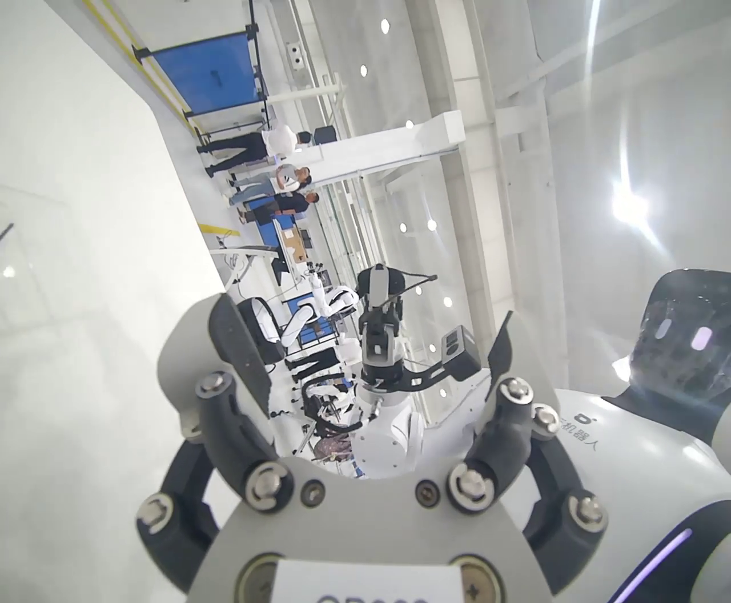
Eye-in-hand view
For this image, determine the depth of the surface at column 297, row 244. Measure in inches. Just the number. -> 99.1
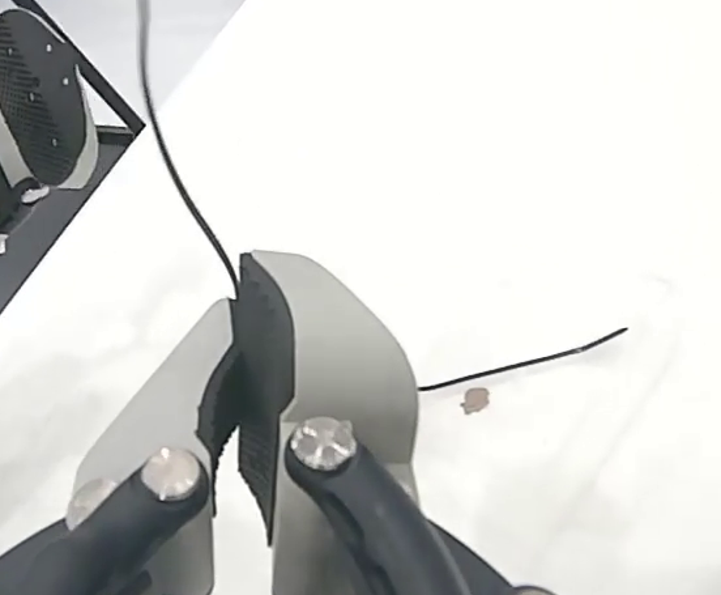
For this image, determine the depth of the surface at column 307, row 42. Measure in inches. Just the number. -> 20.8
